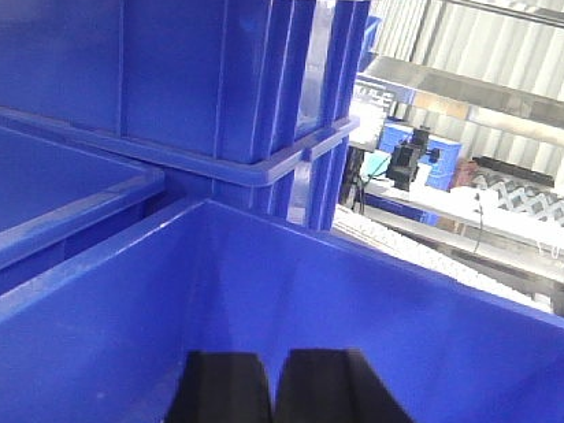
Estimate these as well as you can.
Query: What's the camera depth reading for the spot at column 133, row 17? Round it. Tell me briefly.
Result: About 58 cm from the camera.
Query: quick q: the spot at column 4, row 106 farther from cam than the spot at column 509, row 345?
Result: Yes
Query: How far into the scene is the spot at column 252, row 299, counting from the camera? Round it. Tell me briefly.
Result: Roughly 58 cm from the viewpoint.
Query: Length of the straight line joining the spot at column 199, row 314 and the spot at column 481, row 330? Round it. Tell me briefly.
Result: About 24 cm, straight-line.
